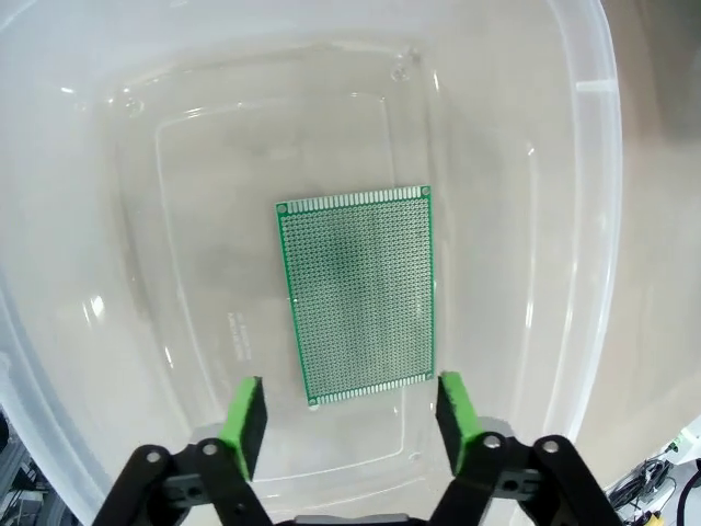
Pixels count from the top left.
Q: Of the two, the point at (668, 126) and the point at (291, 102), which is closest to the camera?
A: the point at (291, 102)
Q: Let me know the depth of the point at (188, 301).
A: 19.0 centimetres
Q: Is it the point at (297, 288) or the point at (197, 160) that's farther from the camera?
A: the point at (297, 288)
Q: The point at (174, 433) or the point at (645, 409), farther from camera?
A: the point at (645, 409)
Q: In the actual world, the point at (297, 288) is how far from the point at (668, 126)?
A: 30.6 centimetres
